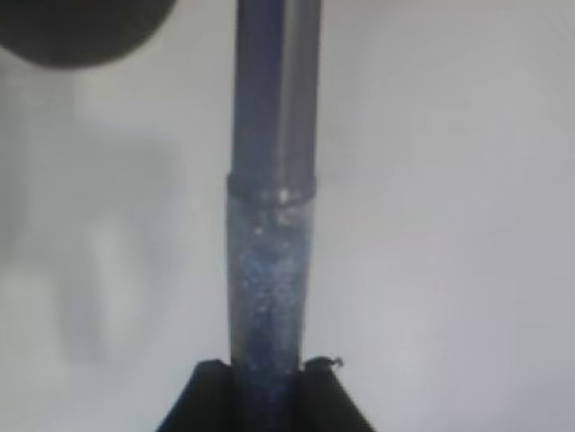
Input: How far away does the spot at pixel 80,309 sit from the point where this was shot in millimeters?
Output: The depth is 232 millimeters.
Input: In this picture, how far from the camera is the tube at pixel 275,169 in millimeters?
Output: 95 millimeters.
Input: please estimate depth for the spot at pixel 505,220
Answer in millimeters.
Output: Its depth is about 255 millimeters.
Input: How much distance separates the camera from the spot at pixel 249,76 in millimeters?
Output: Looks like 93 millimeters.
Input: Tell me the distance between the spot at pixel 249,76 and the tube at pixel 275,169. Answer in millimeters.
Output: Roughly 13 millimeters in a straight line.
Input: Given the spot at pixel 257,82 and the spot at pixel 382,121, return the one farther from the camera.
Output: Looks like the spot at pixel 382,121.
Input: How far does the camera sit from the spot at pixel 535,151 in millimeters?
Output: Somewhere near 254 millimeters.
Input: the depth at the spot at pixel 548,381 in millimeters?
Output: It's about 264 millimeters away.
